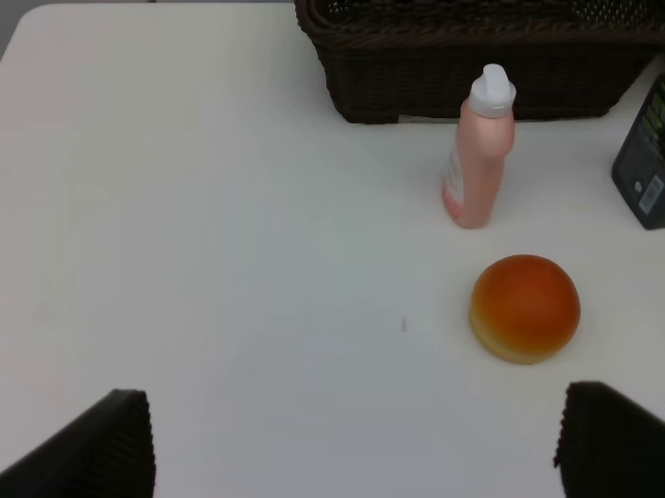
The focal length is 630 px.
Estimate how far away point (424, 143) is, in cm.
53.2
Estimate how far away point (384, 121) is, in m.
0.54
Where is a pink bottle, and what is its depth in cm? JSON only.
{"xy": [485, 129], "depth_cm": 40.8}
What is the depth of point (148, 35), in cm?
60.8
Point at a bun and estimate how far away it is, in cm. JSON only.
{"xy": [525, 301], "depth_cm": 38.7}
